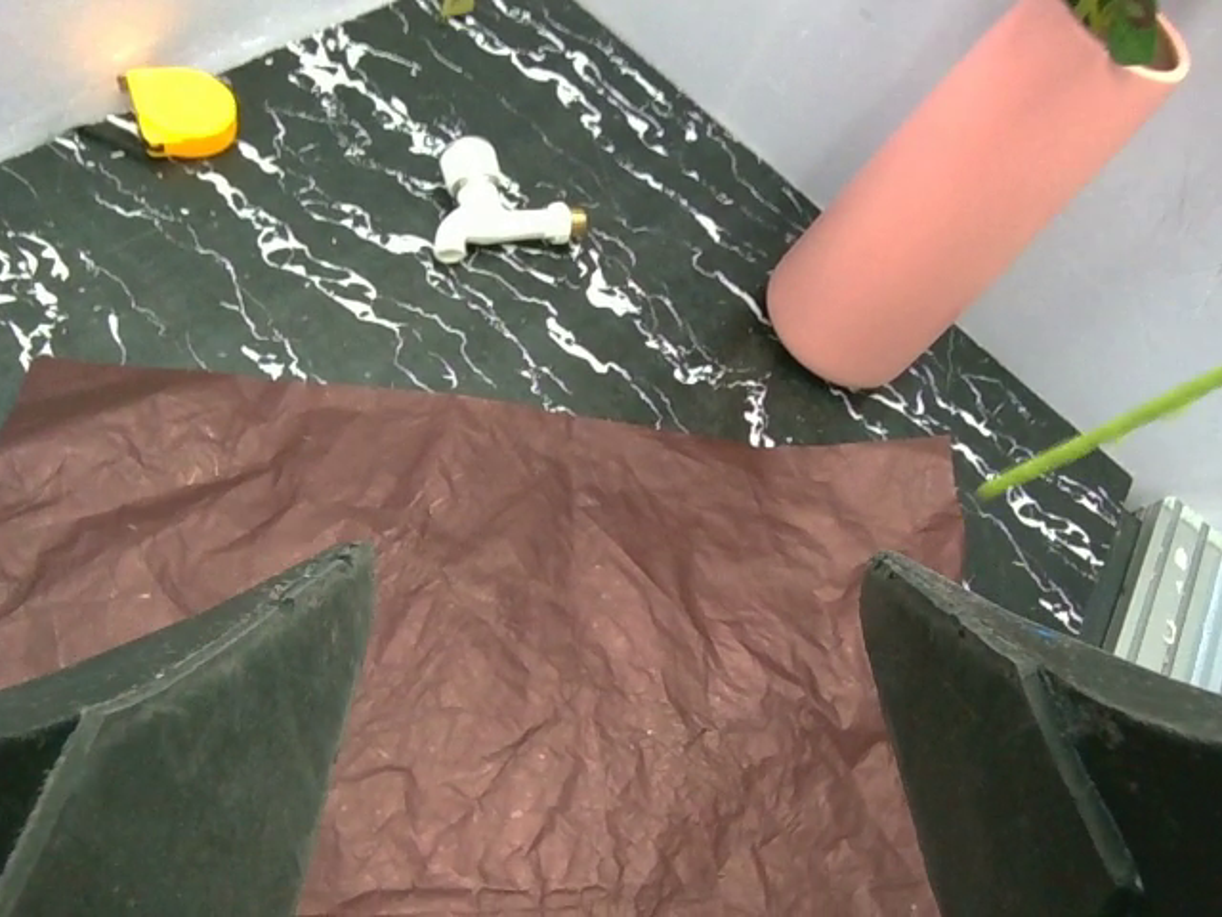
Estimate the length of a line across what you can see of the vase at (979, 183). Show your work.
Physical span ≈ 10.2 cm
Opposite edges: (909, 117), (1034, 235)
Span in the image = √((1034 - 909)² + (235 - 117)²) = 172 px
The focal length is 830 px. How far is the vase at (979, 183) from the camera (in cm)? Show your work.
Distance = focal length · physical span / span in the image = 830 · 10.2 / 172 = 49.2 cm
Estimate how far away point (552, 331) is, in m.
0.55
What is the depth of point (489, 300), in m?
0.54
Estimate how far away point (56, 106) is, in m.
0.47
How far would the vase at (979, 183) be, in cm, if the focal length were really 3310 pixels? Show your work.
Distance = focal length · physical span / span in the image = 3310 · 10.2 / 172 = 196.3 cm
